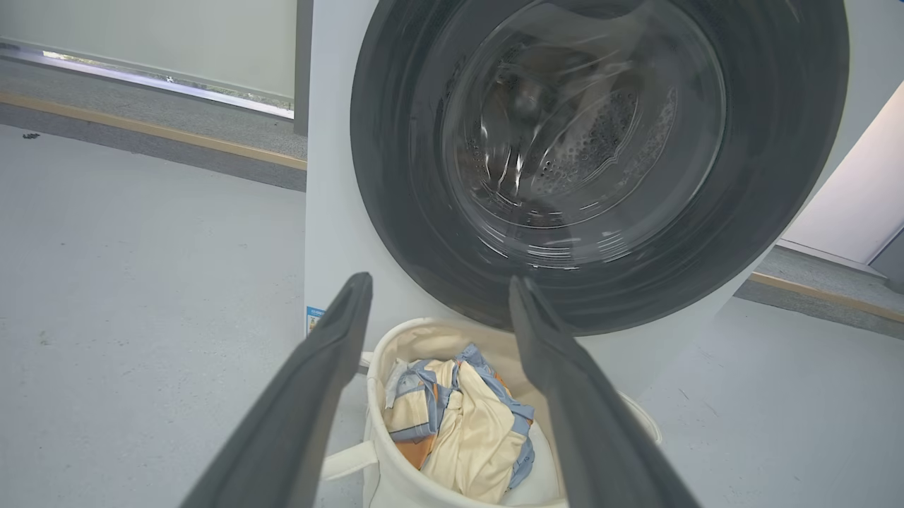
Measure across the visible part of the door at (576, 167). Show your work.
True size: about 48.3 cm
Opposite edges: (354, 167), (822, 167)
Size in pixels = 822 - 354 = 468 px
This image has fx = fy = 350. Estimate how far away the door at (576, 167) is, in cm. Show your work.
Depth = focal length * true size / size in pixels = 350 * 48.3 / 468 = 36.1 cm
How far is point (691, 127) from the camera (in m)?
0.374
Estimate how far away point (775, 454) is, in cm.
70.5
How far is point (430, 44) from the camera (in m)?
0.332
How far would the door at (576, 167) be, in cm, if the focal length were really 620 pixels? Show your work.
Depth = focal length * true size / size in pixels = 620 * 48.3 / 468 = 64.0 cm
